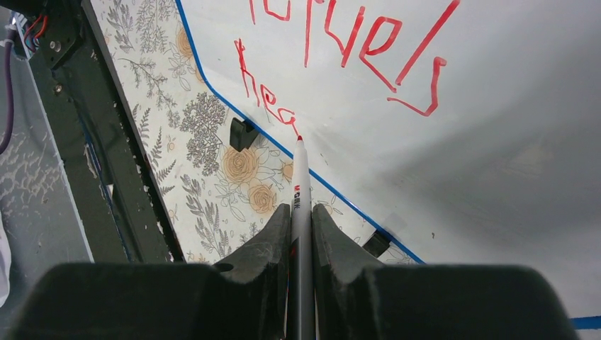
Q1. From where this photo was taken, how far away is the spot at (423, 93) in inches? No need to be exact. Answer in a sentence.
A1. From where the picture was taken, the spot at (423, 93) is about 5 inches away.

Q2. Is the spot at (195, 212) nearer to the camera than the spot at (319, 81), or the other way round? Answer in a sentence.
A2. From the camera's viewpoint, the closer of the spot at (319, 81) and the spot at (195, 212) is the spot at (319, 81).

Q3. Distance from camera to the spot at (351, 212): does it exceed 6 inches? Answer yes or no.
A3. Yes

Q4. Is the spot at (431, 226) less than 10 inches from the camera? Answer yes or no.
A4. Yes

